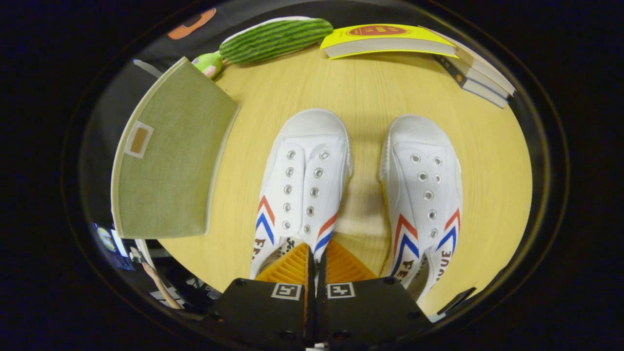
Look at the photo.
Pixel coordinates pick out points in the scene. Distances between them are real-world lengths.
Compute the norm of the vector from the spot at pixel x=302, y=96 to the spot at pixel x=403, y=175.
Answer:
roughly 19.7cm
How far apart, point to point, are the spot at pixel x=347, y=215 and the spot at pixel x=198, y=233?
Answer:
roughly 24.2cm
Which one is closer to the lens, the spot at pixel x=403, y=175 or the spot at pixel x=302, y=96, in this image?
Answer:
the spot at pixel x=403, y=175
Estimate the distance between the camera and the spot at pixel x=347, y=215.
Answer:
roughly 16.6cm
How far back from the spot at pixel x=355, y=189 is the spot at pixel x=231, y=112 along the optical axis?
Answer:
roughly 5.8cm
